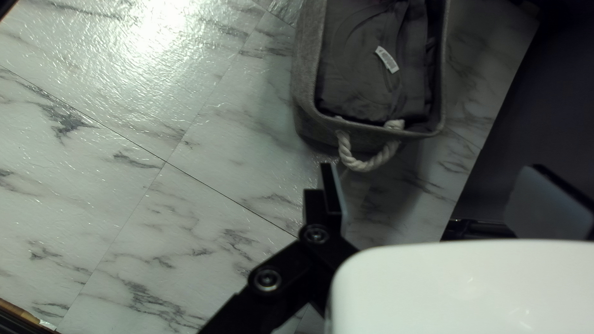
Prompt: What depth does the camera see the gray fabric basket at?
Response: 50.2 centimetres

